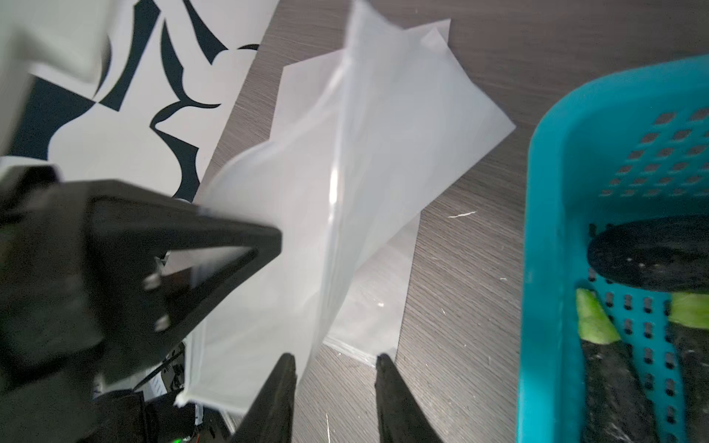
Prompt: Operator question: is the eggplant seen at x=619, y=407 to the gripper's left in this view? (Y/N)
Response: N.

Prompt: Euclidean distance, fingertips → the green cap seen at x=596, y=329?
Response: 178 millimeters.

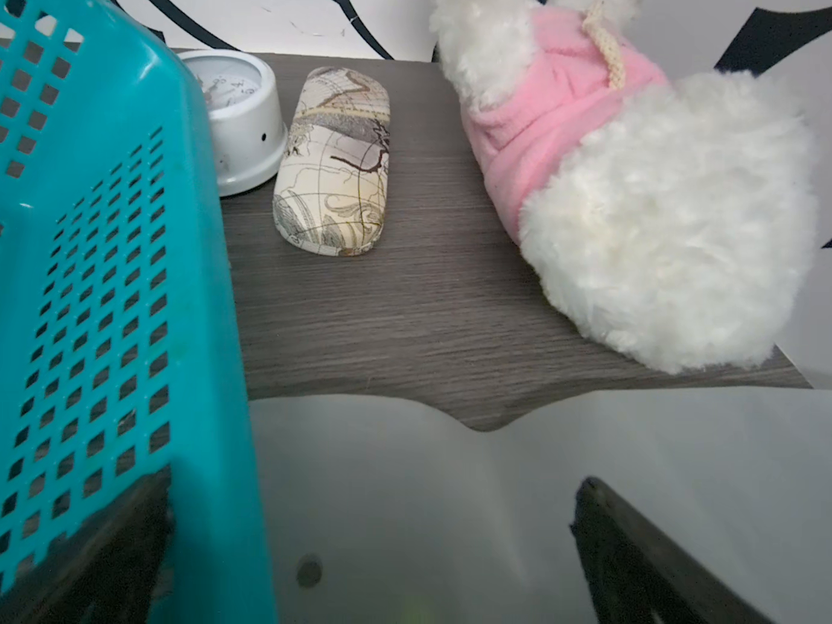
Prompt: Operator question: is the teal perforated basket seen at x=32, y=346 to the gripper's left in this view? (Y/N)
Response: Y.

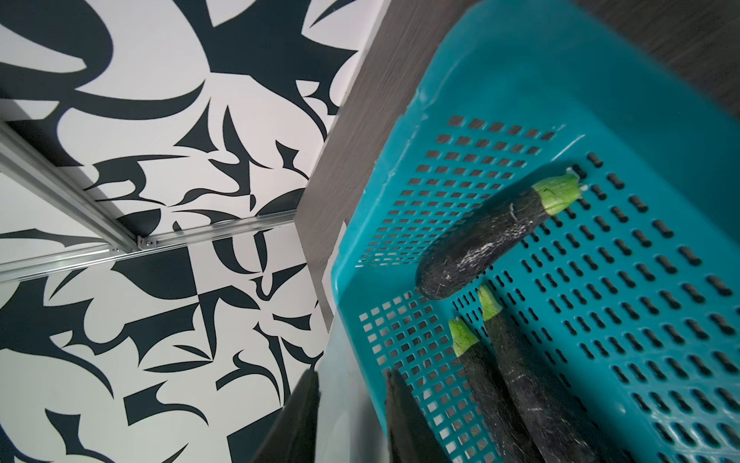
Prompt: Operator question: is the blue basket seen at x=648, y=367 to the gripper's left in this view? (Y/N)
Response: N.

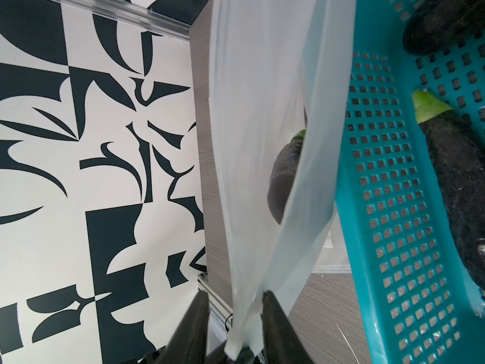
Prompt: Operator question: is the eggplant seen at x=476, y=226 to the gripper's left in this view? (Y/N)
Response: N.

